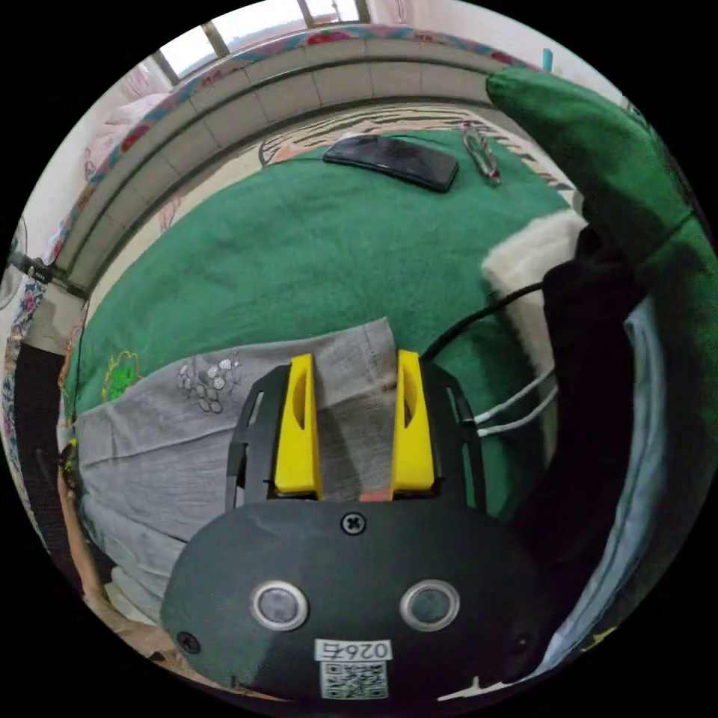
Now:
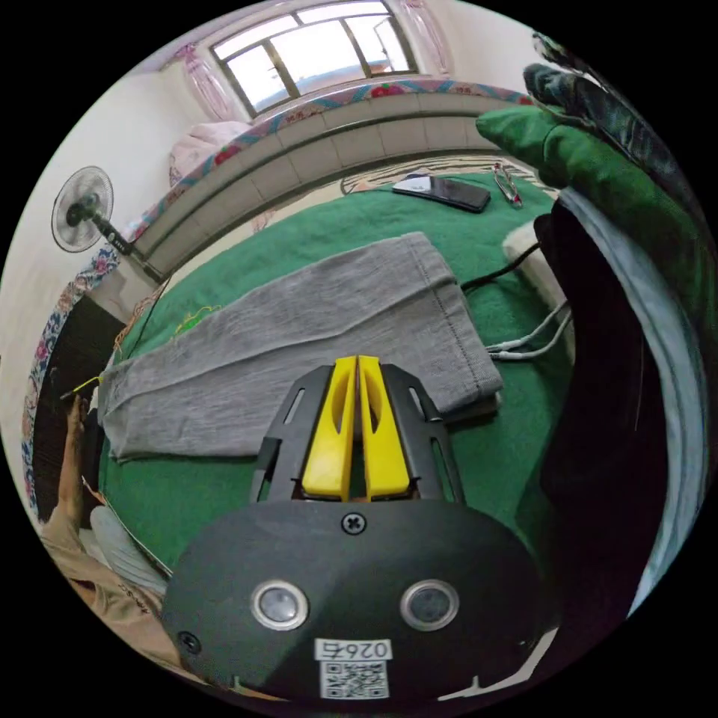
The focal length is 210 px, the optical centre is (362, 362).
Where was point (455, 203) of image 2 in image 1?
[410, 177]
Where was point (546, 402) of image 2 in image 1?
[507, 475]
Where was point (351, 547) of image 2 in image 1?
on the gripper
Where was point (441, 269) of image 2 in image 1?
moved
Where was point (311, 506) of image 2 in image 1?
on the gripper
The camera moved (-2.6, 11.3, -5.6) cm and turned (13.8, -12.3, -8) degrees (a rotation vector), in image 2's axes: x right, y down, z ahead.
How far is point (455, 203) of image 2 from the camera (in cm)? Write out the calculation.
Same point in image 1: (410, 177)
Lens distortion: too large to triangulate
Estimated depth ≈ 28.8 cm
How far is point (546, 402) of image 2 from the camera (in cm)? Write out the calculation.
Same point in image 1: (507, 475)
Lens distortion: too large to triangulate
Estimated depth ≈ 14.4 cm
